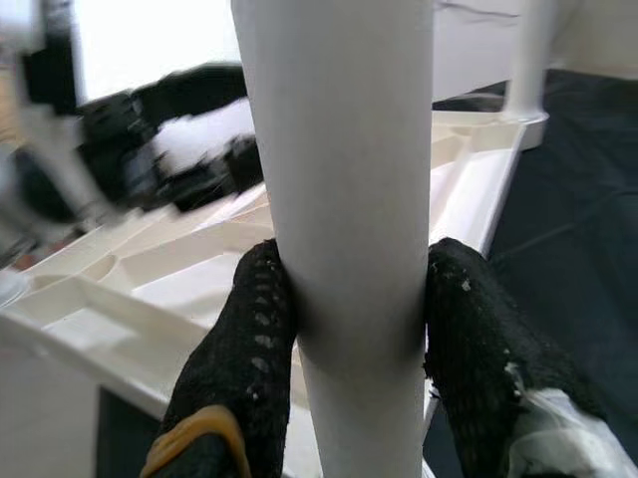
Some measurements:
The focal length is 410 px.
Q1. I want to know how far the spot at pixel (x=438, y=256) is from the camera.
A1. 84 millimetres.

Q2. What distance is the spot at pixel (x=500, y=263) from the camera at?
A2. 313 millimetres.

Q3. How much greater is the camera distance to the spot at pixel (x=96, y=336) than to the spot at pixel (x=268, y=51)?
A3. 226 millimetres.

